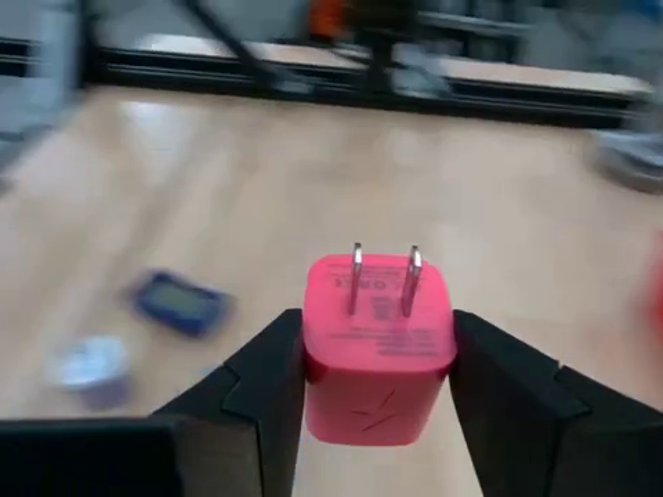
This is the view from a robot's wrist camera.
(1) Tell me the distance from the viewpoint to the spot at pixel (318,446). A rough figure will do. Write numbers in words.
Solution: Ten inches.
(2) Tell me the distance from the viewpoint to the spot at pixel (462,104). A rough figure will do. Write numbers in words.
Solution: Twenty-two inches.
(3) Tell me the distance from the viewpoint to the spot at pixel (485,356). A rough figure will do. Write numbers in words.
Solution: Three inches.
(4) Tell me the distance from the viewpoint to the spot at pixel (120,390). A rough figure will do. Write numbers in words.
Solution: Ten inches.
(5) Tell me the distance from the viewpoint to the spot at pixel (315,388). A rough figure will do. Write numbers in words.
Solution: Four inches.
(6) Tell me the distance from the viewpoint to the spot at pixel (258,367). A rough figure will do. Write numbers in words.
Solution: Three inches.
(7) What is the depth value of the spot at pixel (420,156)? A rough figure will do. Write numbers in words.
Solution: Nineteen inches.
